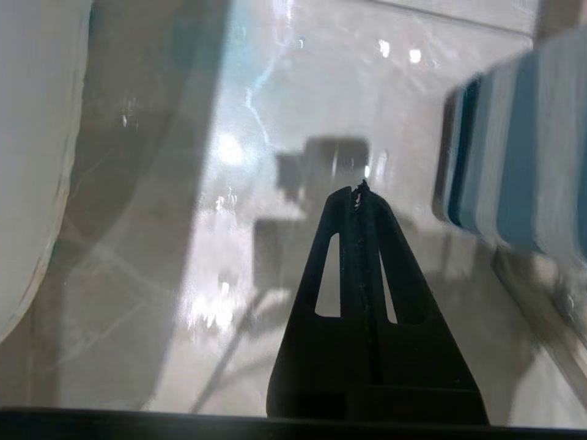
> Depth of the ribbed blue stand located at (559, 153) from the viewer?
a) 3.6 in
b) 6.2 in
b
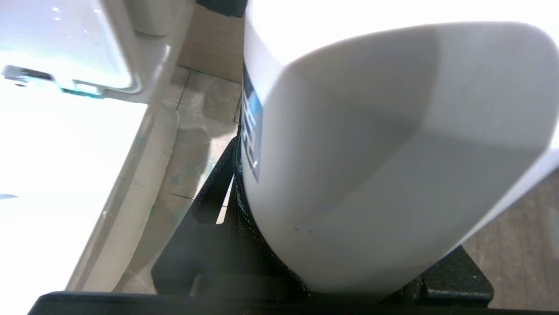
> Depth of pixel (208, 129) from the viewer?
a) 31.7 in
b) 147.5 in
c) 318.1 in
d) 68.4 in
a
